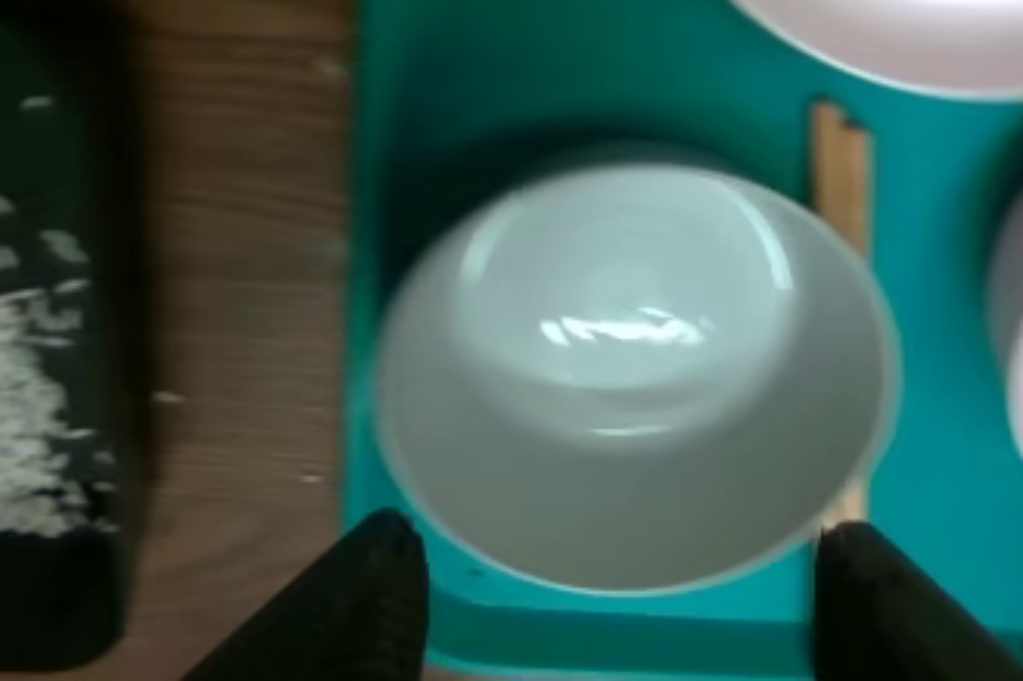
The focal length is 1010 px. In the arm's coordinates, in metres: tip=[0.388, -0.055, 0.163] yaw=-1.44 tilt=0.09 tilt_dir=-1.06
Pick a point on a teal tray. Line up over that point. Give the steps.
Teal tray: at (548, 35)
Where the gripper would land: (568, 64)
Error right in the image ≈ -0.005 m
Error up in the image ≈ 0.008 m
Image right, in the arm's axes = (cos(yaw), sin(yaw)) = (cos(-1.44), sin(-1.44)) = (0.130, -0.991)
Image up, in the arm's axes = (-sin(yaw), cos(yaw)) = (0.991, 0.130)
Move = error right * image right + error up * image up = -0.005 * (0.130, -0.991) + 0.008 * (0.991, 0.130) = (0.007, 0.006) m
Goal = tip + move = (0.388, -0.055) + (0.007, 0.006) = (0.395, -0.049) m
Length of the move = sqrt(0.007^2 + 0.006^2) = 0.009 m
Lined up already (within 0.02 m)? 0.009 < 0.02, so yes
